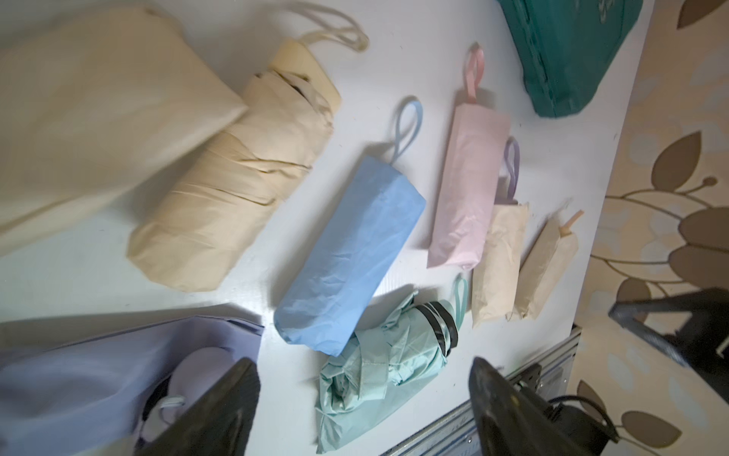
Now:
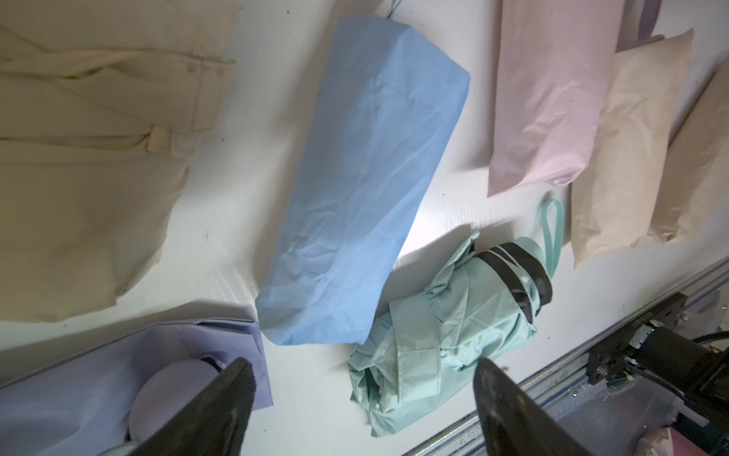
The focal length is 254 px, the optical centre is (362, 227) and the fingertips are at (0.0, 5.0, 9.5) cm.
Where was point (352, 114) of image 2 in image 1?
[368, 208]
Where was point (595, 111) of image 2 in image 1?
[483, 233]
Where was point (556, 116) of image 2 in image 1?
[465, 231]
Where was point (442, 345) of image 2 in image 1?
[390, 362]
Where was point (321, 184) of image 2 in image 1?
[343, 241]
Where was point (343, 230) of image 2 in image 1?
[350, 270]
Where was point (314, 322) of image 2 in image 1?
[320, 328]
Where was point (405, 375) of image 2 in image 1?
[365, 380]
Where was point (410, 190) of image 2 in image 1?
[388, 255]
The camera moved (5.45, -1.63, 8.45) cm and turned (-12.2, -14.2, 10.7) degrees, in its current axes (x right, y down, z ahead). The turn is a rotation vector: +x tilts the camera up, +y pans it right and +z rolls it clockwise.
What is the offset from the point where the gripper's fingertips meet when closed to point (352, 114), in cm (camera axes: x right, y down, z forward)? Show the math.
Same point in image 1: (368, 208)
Lens distortion: small
Corrected for the turn = (368, 208) rotated by (12.2, 14.2, -10.7) degrees = (425, 143)
Shift in x = 425 - 352 = 73 px
Pixels from centre = 425 - 362 = 63 px
Depth = (focal length * move right - pixels from centre * move ahead) / shift = (254 * 5.45 - 63 * 8.45) / 73 = (1384.3 - 532.35) / 73 = 851.95 / 73 = 11.7 cm
Right of the camera ≈ -0.5 cm
Down from the camera ≈ -4.8 cm
Offset = (right, down, depth) - fingertips = (-0.5, -4.8, 11.7) - (0.0, 5.0, 9.5) = (-0.5, -9.8, 2.2) cm
Would the fingertips close on that exact spot? no
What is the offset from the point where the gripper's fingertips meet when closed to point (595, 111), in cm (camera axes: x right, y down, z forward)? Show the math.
Same point in image 1: (483, 233)
Lens distortion: small, but non-square pixels can throw off triangulation
Depth ≈ 15.2 cm
Right of the camera ≈ 14.0 cm
Down from the camera ≈ -6.5 cm
Offset = (right, down, depth) - fingertips = (14.0, -6.5, 15.2) - (0.0, 5.0, 9.5) = (14.0, -11.5, 5.7) cm
Would the fingertips close on that exact spot? no
